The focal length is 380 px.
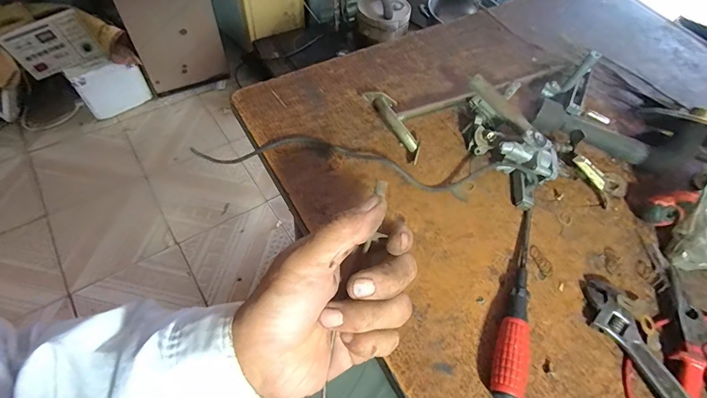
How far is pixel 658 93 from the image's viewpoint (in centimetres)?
44.5

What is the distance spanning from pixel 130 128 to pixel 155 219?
41.3cm

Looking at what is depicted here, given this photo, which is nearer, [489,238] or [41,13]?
[489,238]

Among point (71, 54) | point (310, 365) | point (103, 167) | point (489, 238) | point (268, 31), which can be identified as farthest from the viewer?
point (268, 31)

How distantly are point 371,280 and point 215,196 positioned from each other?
3.759ft

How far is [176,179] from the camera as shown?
1300 mm

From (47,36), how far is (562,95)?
4.499 feet

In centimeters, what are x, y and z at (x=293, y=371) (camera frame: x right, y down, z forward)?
(-3.5, 10.1, 22.1)

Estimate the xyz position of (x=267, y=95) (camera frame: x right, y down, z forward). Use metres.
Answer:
(-0.091, -0.109, 0.397)

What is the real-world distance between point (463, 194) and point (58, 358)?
336 mm

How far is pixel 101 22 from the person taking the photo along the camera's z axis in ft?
3.757

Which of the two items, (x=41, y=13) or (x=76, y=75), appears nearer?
(x=41, y=13)

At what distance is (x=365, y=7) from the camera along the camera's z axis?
5.163 feet

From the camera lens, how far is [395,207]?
34.0 cm

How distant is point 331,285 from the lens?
0.717 feet

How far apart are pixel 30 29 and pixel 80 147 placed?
39.6cm

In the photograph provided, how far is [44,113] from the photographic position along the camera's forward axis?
129.7cm

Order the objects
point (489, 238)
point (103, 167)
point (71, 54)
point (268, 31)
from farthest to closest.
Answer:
point (268, 31), point (103, 167), point (71, 54), point (489, 238)

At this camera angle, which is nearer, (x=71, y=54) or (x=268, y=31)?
(x=71, y=54)

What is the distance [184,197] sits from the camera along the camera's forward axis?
126.2cm

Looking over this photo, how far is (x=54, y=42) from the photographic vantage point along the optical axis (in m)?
1.128

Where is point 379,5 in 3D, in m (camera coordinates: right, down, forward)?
(0.107, -0.801, 1.562)

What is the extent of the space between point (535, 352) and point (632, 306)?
88 millimetres
